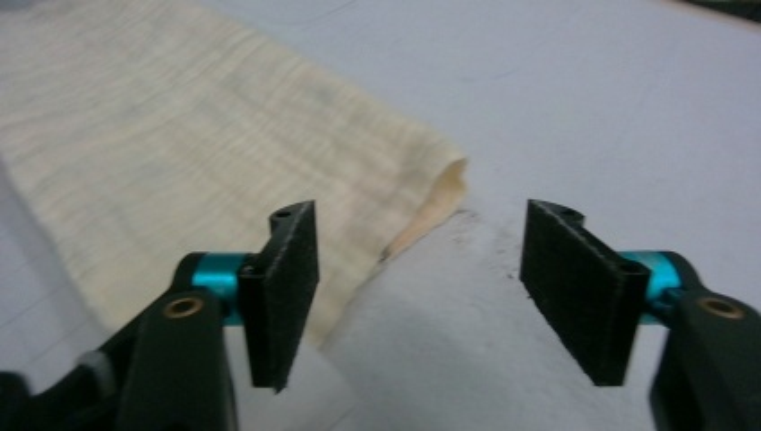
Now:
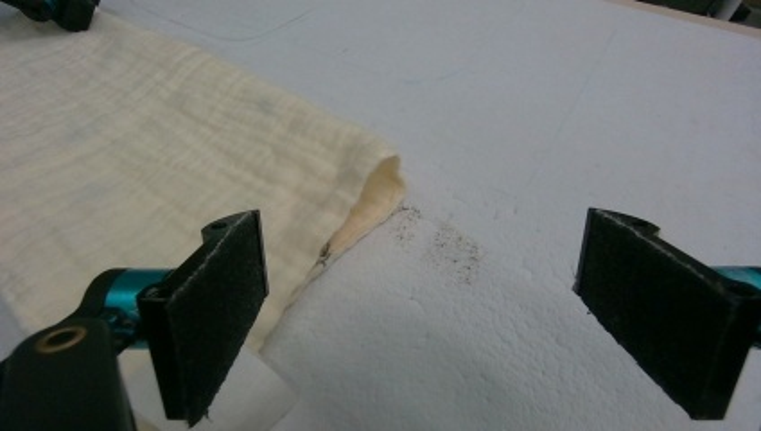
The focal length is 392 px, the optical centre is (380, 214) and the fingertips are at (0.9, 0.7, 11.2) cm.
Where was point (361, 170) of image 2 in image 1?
[429, 170]
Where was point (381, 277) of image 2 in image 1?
[440, 281]
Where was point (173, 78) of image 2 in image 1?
[229, 59]
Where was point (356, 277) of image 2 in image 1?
[414, 279]
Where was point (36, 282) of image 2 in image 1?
[100, 261]
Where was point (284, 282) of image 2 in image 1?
[345, 281]
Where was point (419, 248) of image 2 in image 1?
[477, 253]
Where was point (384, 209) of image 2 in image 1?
[443, 210]
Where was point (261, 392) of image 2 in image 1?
[323, 392]
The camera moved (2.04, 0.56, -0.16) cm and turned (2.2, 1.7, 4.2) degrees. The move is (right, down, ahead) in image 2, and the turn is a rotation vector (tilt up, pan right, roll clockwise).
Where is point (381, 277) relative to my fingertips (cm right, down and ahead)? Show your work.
Same point in image 1: (440, 281)
Lens distortion: small
Corrected for the turn = (440, 281) rotated by (-2.2, -1.7, -4.2) degrees = (434, 292)
Shift in x = 434 - 381 = 53 px
Pixels from centre = 434 - 380 = 54 px
Depth = (focal length × move right - pixels from centre × move ahead) / shift = (392 × 2.04 - 54 × (-0.16)) / 53 = (799.68 - (-8.64)) / 53 = 808.32 / 53 = 15.3 cm
Right of the camera = (x - centre x) × depth / focal length = (381 - 380) × 15.3 / 392 = 0.0 cm
Down from the camera = (y - centre y) × depth / focal length = (277 - 214) × 15.3 / 392 = 2.5 cm
Offset = (right, down, depth) - fingertips = (0.0, 2.5, 15.3) - (0.9, 0.7, 11.2) = (-0.9, 1.8, 4.1) cm
Would the fingertips close on that exact spot? no
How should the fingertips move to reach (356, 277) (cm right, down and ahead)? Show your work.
Same point in image 1: (414, 279)
Lens distortion: small
Corrected for the turn = (414, 279) rotated by (-2.2, -1.7, -4.2) degrees = (408, 292)
Shift in x = 408 - 356 = 52 px
Pixels from centre = 408 - 380 = 28 px
Depth = (focal length × move right - pixels from centre × move ahead) / shift = (392 × 2.04 - 28 × (-0.16)) / 52 = (799.68 - (-4.48)) / 52 = 804.16 / 52 = 15.5 cm
Right of the camera = (x - centre x) × depth / focal length = (356 - 380) × 15.5 / 392 = -0.9 cm
Down from the camera = (y - centre y) × depth / focal length = (277 - 214) × 15.5 / 392 = 2.5 cm
Offset = (right, down, depth) - fingertips = (-0.9, 2.5, 15.5) - (0.9, 0.7, 11.2) = (-1.8, 1.8, 4.3) cm
Would the fingertips close on that exact spot? no
